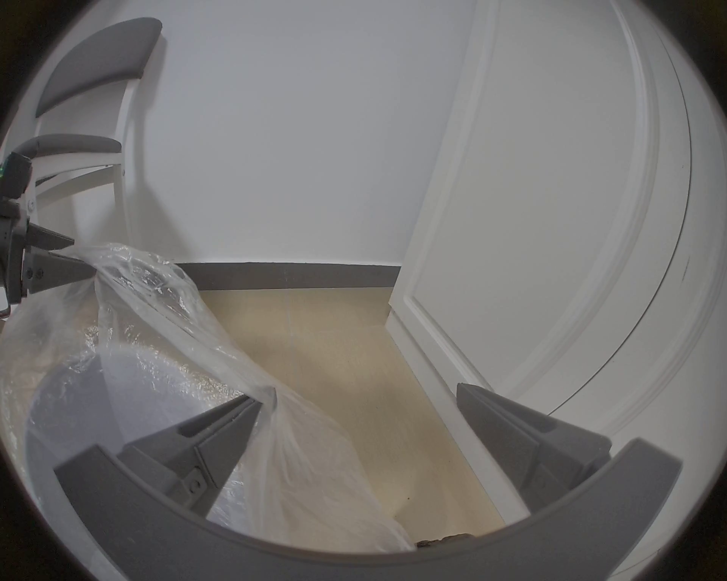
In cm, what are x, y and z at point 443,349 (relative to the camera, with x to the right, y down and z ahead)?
(15.1, 10.9, 34.3)

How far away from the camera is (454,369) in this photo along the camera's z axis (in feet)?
1.040

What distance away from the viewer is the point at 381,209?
0.587m

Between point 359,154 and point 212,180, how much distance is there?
0.386 metres

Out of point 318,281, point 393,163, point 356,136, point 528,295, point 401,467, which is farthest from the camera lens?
point 318,281

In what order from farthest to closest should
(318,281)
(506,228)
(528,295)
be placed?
(318,281), (506,228), (528,295)

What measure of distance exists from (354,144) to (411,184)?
22.0cm

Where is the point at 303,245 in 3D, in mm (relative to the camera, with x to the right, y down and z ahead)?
(-179, -138, 562)

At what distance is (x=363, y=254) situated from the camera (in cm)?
65.9

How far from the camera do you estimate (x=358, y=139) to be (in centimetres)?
44.0

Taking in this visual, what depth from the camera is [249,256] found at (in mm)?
514

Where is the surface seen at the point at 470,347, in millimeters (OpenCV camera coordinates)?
(177, 93, 293)

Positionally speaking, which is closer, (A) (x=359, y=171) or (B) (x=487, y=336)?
(B) (x=487, y=336)

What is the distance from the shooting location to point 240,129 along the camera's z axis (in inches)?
12.78

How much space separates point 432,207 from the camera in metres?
0.361

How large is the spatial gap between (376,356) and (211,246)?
1.775 feet

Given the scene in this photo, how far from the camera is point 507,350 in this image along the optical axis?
0.760 feet

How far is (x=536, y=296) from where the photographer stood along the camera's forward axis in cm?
19.6

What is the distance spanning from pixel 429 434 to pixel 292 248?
1.904 ft

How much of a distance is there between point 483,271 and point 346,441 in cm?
36.0

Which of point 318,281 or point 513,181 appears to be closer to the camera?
point 513,181

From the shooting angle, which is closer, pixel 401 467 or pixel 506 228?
pixel 506 228

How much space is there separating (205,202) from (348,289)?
516 millimetres
